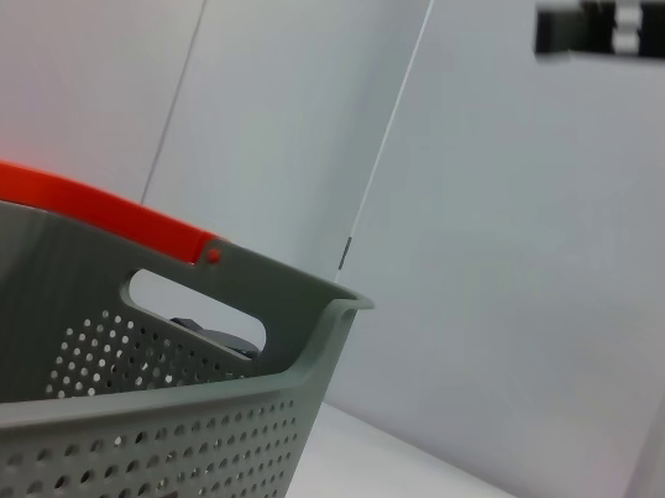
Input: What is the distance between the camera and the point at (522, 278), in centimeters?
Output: 83.1
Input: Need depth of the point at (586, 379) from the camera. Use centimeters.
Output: 80.0
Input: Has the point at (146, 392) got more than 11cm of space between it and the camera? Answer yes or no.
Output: yes
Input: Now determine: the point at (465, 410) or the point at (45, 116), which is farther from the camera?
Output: point at (465, 410)
